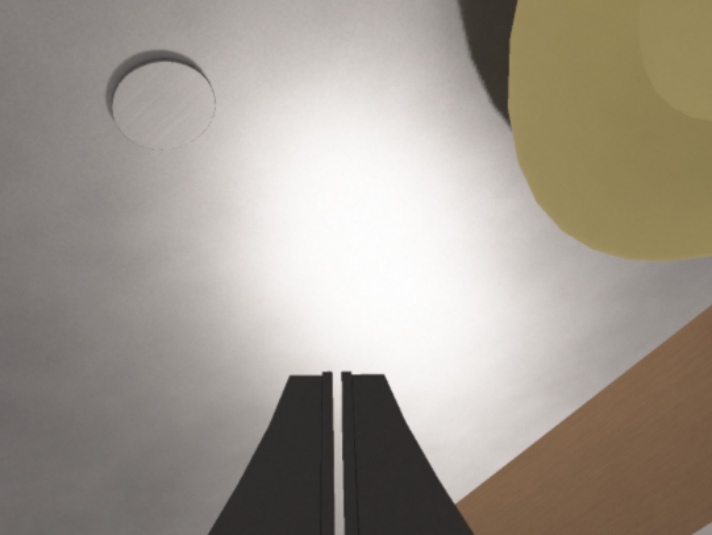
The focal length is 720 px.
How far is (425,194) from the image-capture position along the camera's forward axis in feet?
0.757

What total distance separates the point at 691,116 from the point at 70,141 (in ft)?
0.646

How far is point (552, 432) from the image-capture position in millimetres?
2617

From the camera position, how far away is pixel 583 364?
1.148 ft

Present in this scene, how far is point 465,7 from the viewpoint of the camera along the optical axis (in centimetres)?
18.7

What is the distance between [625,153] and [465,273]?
70 mm

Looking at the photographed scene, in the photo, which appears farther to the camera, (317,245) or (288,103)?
(317,245)

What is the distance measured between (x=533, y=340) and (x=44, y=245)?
20.9cm

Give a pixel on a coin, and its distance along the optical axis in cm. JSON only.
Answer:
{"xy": [163, 103], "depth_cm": 17.4}

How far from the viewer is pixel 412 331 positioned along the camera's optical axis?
0.281 meters

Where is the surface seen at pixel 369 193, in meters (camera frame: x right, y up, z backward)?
(0.004, 0.023, -0.222)

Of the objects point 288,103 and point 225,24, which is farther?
point 288,103

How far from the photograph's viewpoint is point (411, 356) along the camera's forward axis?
0.962 feet

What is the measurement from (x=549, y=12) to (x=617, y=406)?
8.861ft

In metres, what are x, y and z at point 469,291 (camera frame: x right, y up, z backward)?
(0.043, -0.009, -0.276)

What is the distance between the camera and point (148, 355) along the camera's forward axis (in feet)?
0.781

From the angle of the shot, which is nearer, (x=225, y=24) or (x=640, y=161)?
(x=225, y=24)

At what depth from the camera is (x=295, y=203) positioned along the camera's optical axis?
214mm
